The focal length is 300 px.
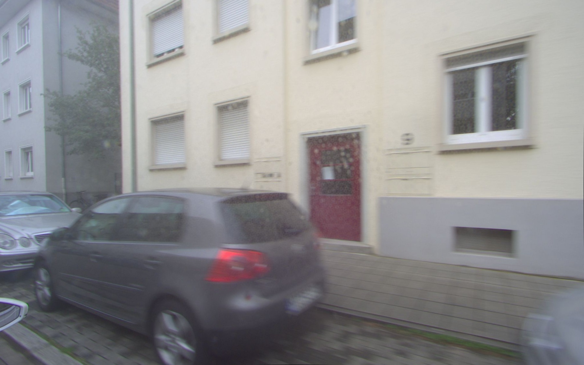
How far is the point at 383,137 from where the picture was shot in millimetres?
5523

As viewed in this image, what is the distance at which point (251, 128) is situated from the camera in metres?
7.13

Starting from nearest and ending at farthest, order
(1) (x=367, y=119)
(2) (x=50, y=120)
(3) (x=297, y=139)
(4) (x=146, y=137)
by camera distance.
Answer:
(1) (x=367, y=119)
(3) (x=297, y=139)
(4) (x=146, y=137)
(2) (x=50, y=120)

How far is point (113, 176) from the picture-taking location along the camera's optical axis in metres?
16.2

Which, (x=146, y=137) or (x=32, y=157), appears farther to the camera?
(x=32, y=157)

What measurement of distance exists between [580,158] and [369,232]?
3.21 meters

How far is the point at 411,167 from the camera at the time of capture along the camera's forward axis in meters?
5.23

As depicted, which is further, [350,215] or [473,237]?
[350,215]

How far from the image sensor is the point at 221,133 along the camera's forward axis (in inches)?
311

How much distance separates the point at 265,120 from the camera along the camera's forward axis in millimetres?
6925

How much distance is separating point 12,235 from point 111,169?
1271cm

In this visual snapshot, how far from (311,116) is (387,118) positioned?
1665 mm

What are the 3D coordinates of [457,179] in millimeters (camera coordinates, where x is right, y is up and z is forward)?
(2685, 142, 4854)

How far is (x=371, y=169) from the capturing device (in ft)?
18.9

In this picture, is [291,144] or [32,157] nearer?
[291,144]

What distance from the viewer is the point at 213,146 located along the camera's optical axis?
25.7 feet

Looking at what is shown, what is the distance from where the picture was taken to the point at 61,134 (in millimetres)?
11804

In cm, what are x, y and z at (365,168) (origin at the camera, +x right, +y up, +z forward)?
(142, 36, 580)

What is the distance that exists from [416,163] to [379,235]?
1.42 metres

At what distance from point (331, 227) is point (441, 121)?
113 inches

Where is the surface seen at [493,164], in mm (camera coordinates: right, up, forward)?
(3086, 350, 4586)

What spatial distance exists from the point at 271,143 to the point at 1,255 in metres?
5.00

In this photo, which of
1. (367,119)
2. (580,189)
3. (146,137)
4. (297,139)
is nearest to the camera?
(580,189)
